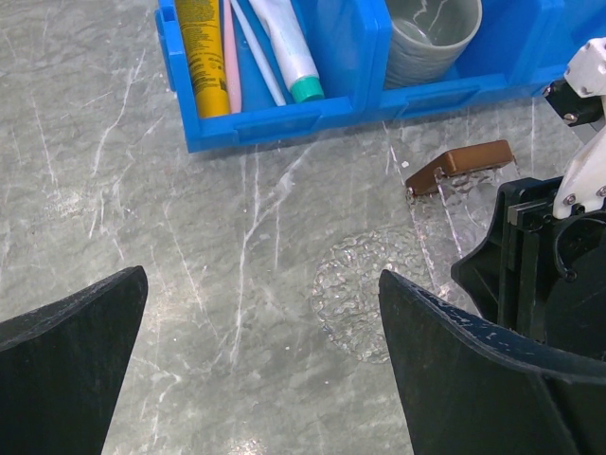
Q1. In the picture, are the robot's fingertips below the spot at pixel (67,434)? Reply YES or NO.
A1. NO

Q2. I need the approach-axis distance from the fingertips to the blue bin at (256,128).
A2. Approximately 20 centimeters

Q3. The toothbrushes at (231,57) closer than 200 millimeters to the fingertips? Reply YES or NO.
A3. NO

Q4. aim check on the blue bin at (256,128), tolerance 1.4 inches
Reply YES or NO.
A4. NO

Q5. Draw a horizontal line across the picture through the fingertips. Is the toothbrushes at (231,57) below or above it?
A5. Above

